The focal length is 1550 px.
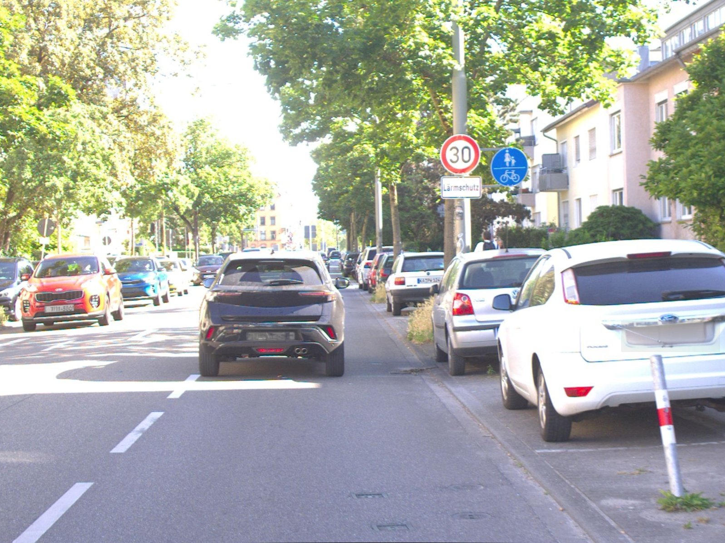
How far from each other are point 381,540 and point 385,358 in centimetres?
1354

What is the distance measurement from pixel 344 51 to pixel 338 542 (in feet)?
49.4

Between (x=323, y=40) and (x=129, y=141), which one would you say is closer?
(x=323, y=40)

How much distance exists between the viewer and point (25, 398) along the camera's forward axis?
16242 millimetres

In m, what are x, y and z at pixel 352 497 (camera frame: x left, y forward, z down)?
(0.06, 9.50, 1.37)

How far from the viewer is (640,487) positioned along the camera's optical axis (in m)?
9.48

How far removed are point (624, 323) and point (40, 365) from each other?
11989mm

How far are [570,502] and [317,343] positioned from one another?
29.3 feet

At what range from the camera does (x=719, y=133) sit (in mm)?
20781

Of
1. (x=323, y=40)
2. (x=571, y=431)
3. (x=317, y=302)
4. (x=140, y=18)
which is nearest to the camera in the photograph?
(x=571, y=431)

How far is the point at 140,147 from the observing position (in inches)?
2280

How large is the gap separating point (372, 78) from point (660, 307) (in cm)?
1420

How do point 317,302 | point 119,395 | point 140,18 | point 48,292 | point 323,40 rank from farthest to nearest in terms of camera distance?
point 140,18 → point 48,292 → point 323,40 → point 317,302 → point 119,395

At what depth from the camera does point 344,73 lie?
24.6 m

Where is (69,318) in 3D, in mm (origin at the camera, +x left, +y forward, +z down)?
(6306, 33456, 998)

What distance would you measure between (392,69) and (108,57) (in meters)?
35.7

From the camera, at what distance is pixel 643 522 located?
8.38 meters

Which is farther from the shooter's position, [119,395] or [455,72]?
[455,72]

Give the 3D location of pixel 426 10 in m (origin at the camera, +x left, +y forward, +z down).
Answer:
(-0.91, 22.15, -3.71)

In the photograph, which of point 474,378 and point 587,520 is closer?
point 587,520

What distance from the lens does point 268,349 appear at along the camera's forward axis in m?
18.0

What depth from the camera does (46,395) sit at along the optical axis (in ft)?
54.3

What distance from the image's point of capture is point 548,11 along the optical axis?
26.5 m
